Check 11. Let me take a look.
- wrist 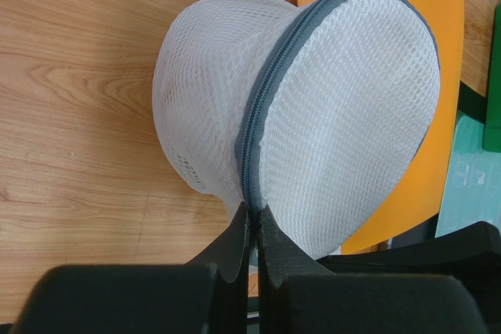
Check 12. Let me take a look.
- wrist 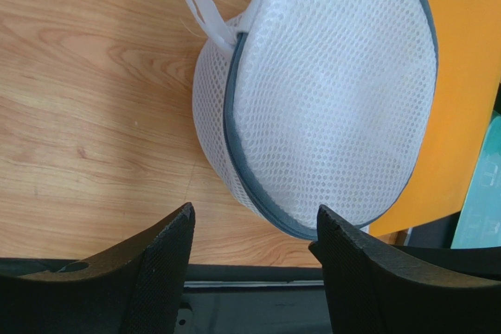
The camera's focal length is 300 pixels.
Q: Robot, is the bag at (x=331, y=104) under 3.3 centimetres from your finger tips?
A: No
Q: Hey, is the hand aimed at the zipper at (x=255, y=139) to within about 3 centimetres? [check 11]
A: No
